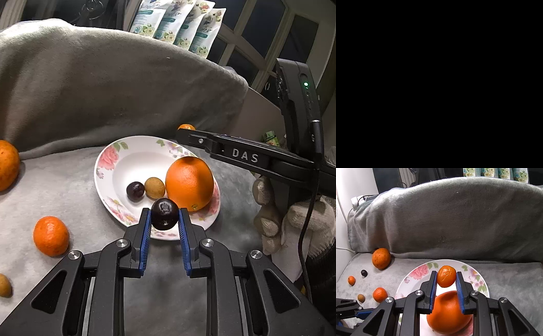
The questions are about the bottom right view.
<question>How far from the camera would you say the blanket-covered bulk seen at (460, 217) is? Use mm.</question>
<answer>About 177 mm.</answer>
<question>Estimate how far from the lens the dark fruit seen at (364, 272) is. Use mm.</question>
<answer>About 268 mm.</answer>
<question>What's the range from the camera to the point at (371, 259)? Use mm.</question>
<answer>About 342 mm.</answer>
